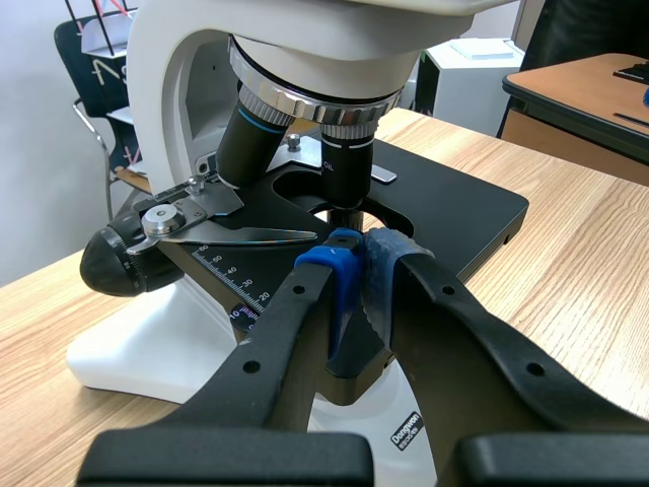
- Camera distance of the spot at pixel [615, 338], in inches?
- That's 14.0 in.
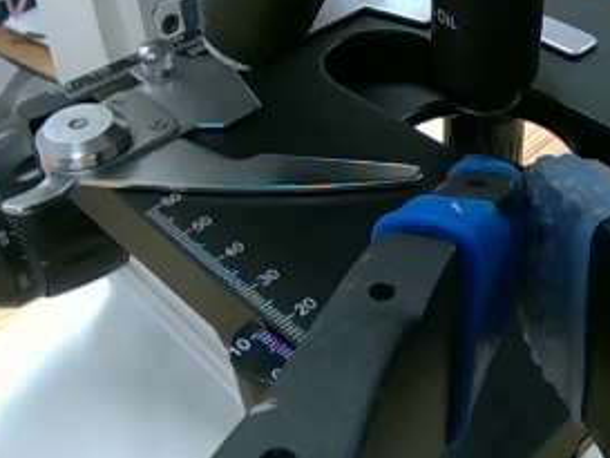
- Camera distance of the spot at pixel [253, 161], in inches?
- That's 7.0 in.
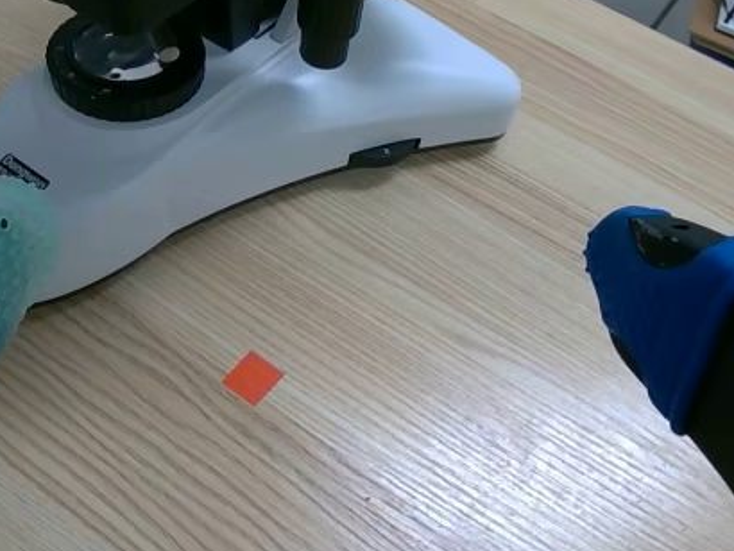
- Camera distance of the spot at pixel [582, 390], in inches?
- That's 13.2 in.
